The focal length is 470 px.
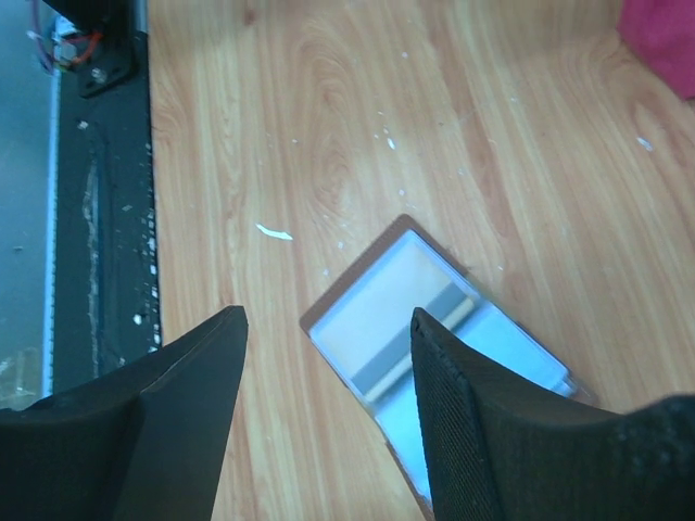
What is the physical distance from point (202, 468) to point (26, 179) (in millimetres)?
497

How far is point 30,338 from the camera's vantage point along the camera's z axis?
418 millimetres

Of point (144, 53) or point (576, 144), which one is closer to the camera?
point (576, 144)

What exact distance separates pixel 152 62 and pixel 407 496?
1.435ft

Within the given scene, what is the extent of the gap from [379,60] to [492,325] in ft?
0.70

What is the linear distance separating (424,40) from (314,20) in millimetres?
102

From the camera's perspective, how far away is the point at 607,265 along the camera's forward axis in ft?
0.84

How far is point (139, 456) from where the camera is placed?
0.241ft

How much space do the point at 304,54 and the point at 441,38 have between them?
0.11 meters

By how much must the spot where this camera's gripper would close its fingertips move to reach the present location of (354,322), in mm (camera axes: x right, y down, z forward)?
(12, 20, 142)

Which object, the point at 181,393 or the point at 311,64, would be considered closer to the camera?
the point at 181,393

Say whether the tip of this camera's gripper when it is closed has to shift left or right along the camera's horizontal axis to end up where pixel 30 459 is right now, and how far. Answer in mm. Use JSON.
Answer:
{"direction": "left", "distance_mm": 26}

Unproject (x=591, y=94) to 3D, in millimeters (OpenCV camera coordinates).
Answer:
(147, -100, 281)

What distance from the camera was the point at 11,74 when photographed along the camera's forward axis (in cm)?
54.0

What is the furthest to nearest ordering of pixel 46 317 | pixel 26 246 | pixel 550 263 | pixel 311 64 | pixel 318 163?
pixel 26 246
pixel 46 317
pixel 311 64
pixel 318 163
pixel 550 263

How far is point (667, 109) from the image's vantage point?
0.26m

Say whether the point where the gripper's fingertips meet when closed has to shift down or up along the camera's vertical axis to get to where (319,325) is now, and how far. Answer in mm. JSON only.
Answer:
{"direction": "down", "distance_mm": 23}

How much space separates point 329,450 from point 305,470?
2.1 cm

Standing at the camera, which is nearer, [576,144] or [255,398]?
[576,144]

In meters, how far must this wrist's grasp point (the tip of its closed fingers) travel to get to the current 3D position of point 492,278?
0.16

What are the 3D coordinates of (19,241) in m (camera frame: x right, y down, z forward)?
(-0.328, -0.019, 0.458)

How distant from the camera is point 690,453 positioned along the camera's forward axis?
0.03 metres

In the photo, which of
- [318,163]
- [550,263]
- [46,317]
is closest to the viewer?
[550,263]

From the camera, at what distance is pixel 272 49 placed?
0.39 m

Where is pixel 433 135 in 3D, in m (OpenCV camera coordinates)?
(0.058, -0.085, 0.315)

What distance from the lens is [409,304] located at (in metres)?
0.28

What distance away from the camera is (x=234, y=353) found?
0.13 meters
